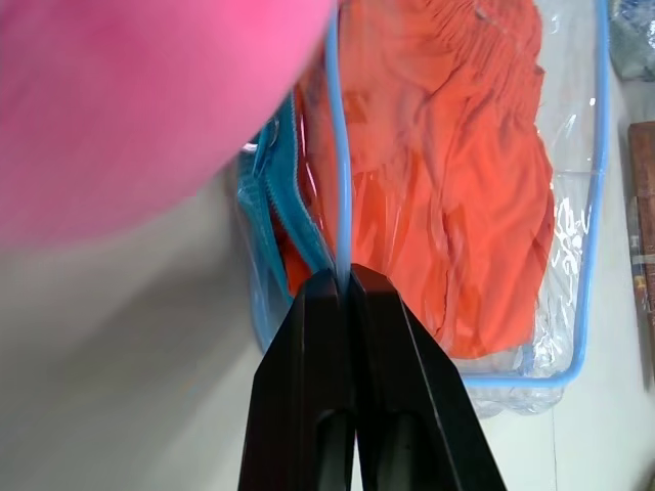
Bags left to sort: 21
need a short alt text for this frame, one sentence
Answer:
A black gripper holds the edge of a clear zip bag with folded clothing inside, next to a blurry pink object.
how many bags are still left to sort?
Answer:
21 bags
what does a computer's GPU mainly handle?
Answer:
Graphics and parallel computation
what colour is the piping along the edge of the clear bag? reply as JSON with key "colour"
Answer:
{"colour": "blue"}
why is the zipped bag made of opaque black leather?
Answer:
It isn't, it's clear plastic.
Between the surface at (641, 238) and the surface at (504, 175), which is at greater depth? Tell me briefly.
Answer:
The more distant is the surface at (641, 238).
Of the orange cloth at (450, 206) and the surface at (121, 251), which one is farther from the camera? Tell me briefly.
Answer:
The orange cloth at (450, 206) is farther.
